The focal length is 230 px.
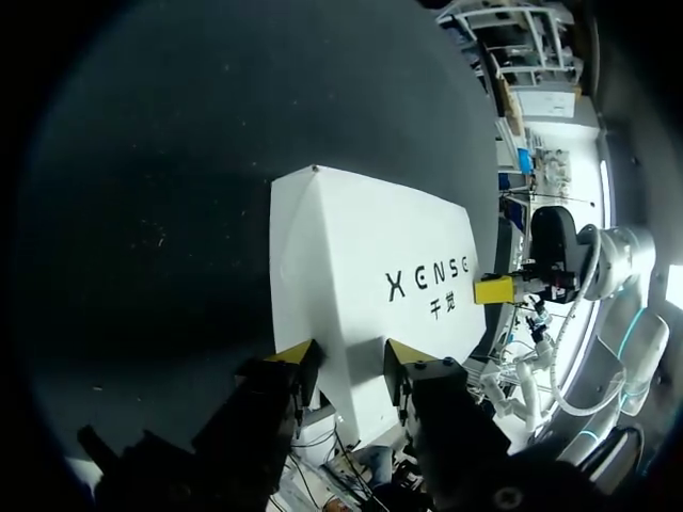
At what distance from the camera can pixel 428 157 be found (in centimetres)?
23.4

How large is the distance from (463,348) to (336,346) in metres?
0.157

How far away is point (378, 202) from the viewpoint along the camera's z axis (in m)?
0.121

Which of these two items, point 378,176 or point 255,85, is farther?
point 378,176

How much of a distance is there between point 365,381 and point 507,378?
2.042 metres

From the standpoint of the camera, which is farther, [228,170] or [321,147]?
[321,147]

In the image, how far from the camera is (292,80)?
11.2cm

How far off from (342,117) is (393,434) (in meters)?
2.761

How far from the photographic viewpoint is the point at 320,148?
0.139m

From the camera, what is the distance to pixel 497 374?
1395 millimetres

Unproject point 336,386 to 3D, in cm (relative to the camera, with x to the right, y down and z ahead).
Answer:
(-0.7, 6.4, 10.4)

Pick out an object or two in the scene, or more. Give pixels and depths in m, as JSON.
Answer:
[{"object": "desk", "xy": [161, 213], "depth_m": 0.080}]

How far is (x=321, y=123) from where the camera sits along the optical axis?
135 millimetres

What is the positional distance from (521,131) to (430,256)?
1.639 meters

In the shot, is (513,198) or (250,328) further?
(513,198)

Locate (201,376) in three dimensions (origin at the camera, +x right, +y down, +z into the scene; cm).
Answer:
(-9.1, 6.8, 10.1)

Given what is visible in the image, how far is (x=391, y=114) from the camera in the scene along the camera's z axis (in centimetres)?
18.2

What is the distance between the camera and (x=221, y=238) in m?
0.106
